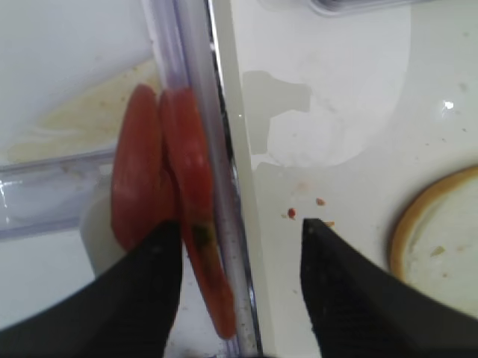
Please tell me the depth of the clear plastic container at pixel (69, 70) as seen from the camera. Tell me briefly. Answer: About 14.8 centimeters.
